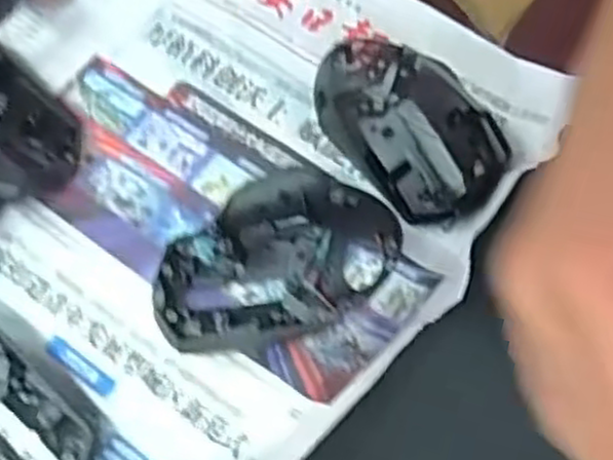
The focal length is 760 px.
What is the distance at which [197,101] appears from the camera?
1.346 ft

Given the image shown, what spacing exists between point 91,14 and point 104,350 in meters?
0.196

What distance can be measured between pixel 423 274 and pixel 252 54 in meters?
0.157

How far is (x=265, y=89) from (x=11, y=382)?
0.194 m

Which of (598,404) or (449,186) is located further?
(449,186)

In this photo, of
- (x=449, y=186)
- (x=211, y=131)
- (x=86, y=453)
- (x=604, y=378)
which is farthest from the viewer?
(x=211, y=131)

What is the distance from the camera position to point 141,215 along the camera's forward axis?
387 mm

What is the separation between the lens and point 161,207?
38.8 centimetres

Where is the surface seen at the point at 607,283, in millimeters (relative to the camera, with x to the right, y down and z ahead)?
(68, 12, 169)

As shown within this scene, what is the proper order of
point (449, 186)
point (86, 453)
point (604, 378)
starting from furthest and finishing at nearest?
point (449, 186) > point (86, 453) > point (604, 378)

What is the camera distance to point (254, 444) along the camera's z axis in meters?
0.329

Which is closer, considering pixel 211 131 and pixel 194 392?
pixel 194 392

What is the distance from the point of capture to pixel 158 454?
13.33 inches

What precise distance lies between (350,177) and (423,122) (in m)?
0.049

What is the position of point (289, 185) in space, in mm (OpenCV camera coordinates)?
(-8, -21, 353)

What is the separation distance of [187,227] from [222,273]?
31mm

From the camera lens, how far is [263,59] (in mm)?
418

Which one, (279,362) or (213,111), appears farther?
(213,111)

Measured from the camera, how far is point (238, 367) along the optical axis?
351 mm

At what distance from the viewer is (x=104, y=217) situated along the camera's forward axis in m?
0.388

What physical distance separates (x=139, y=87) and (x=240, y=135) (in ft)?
0.214

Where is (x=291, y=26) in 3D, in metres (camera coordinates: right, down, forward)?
(-0.009, -0.114, 0.423)

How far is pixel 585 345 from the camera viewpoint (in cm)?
17.5
